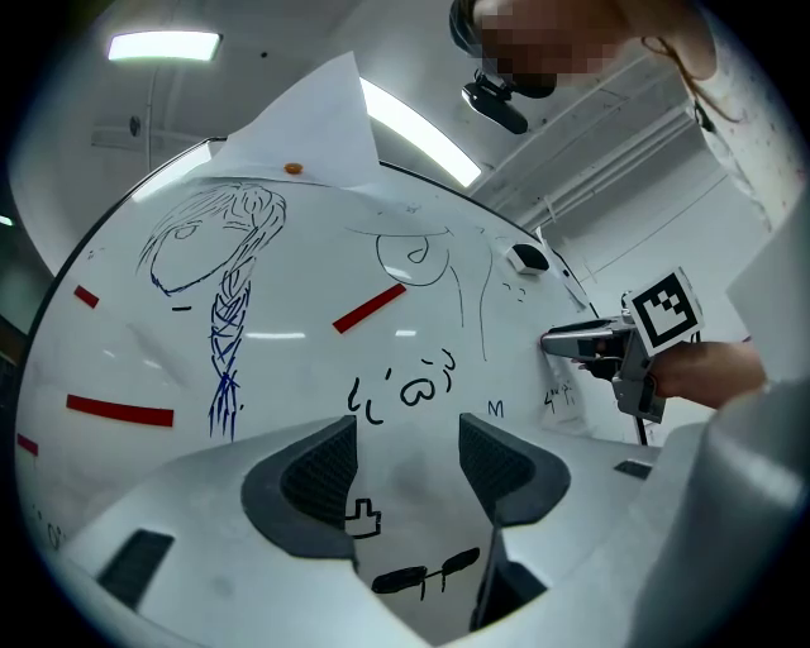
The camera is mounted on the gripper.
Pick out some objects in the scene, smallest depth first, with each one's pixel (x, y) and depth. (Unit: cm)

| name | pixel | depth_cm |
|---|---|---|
| red tape strip | [346, 323] | 14.2 |
| whiteboard eraser | [525, 260] | 31.6 |
| white paper sheet | [577, 294] | 49.5 |

